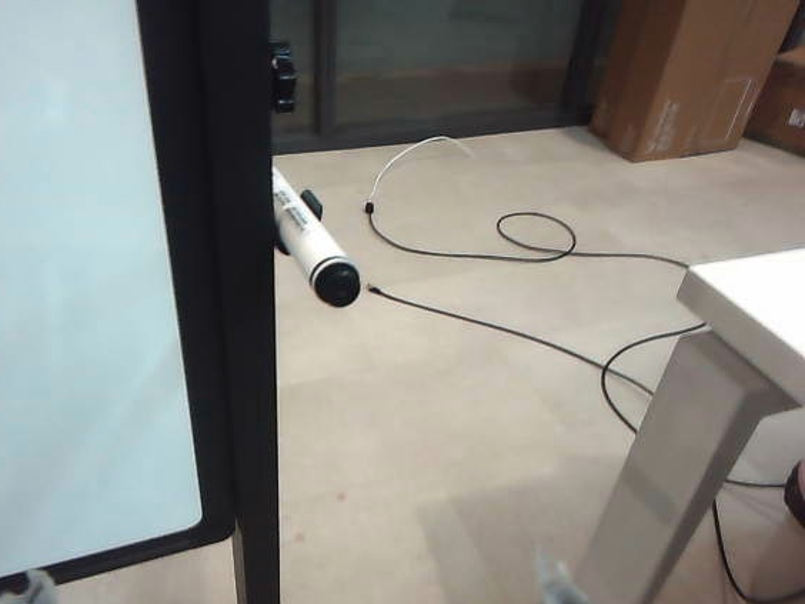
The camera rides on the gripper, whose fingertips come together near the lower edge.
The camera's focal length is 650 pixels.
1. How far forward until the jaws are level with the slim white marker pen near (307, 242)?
roughly 0.138 metres
